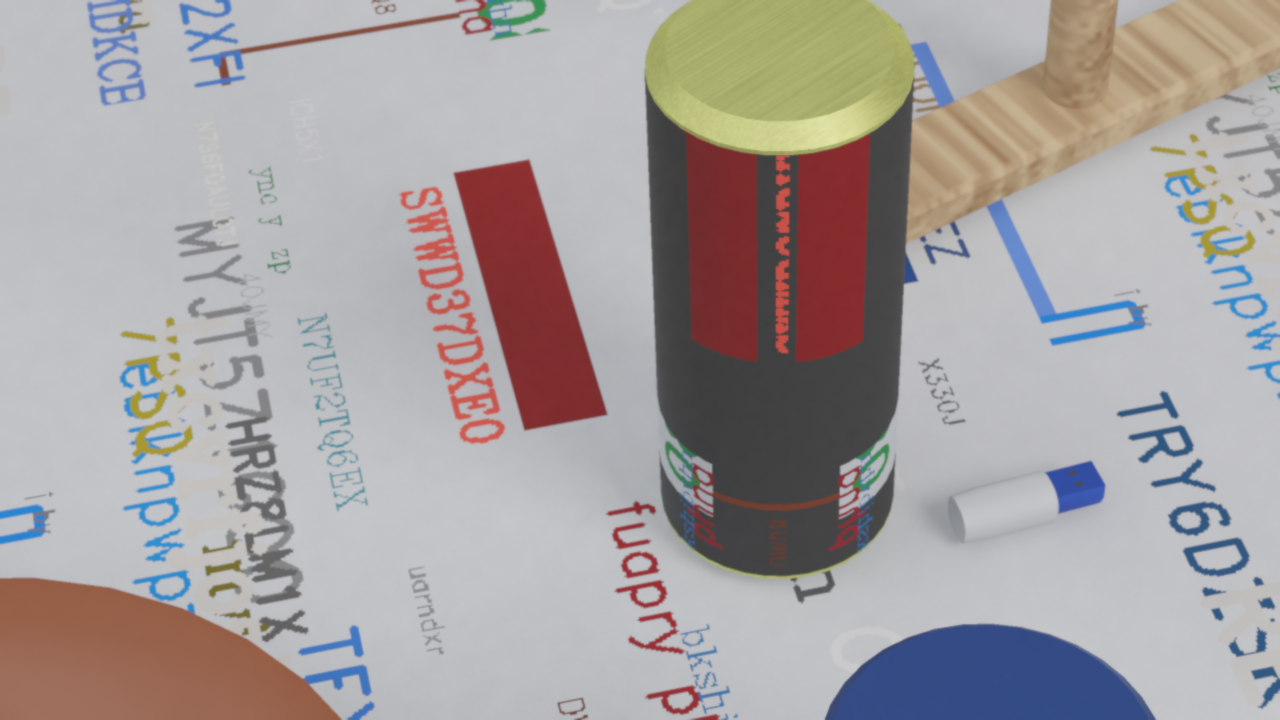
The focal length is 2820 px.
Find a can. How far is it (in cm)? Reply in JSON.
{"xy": [778, 275], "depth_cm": 56.0}
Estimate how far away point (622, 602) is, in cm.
62.8
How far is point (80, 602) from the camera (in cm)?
60.6
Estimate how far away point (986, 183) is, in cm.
70.7
